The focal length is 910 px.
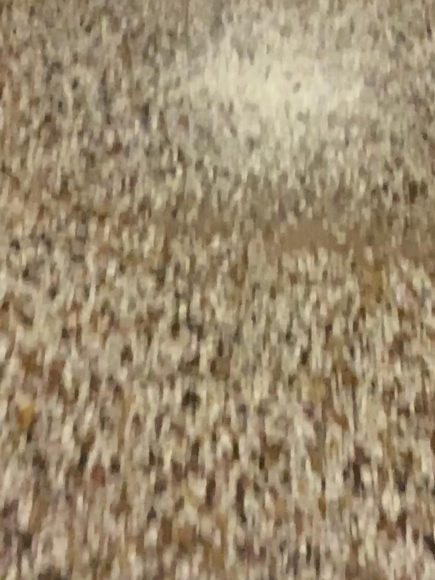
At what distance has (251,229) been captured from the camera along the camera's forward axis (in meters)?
1.56

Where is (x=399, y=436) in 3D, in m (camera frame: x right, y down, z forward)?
(0.27, 0.22, 1.34)

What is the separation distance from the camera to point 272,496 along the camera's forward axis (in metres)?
1.27

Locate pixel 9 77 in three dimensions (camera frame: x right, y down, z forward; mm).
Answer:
(-392, -403, 1717)

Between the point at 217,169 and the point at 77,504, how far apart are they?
2.19 ft

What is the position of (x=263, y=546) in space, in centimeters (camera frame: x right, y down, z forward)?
(6, 34, 122)

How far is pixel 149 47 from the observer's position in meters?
1.81

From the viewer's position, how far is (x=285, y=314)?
145 cm

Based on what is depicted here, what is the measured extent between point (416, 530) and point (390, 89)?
0.94 m

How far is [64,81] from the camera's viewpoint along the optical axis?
1726mm

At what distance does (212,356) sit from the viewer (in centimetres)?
139

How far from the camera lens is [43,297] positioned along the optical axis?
4.67 ft

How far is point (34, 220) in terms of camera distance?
1512 millimetres

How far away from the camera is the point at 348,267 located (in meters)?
1.53
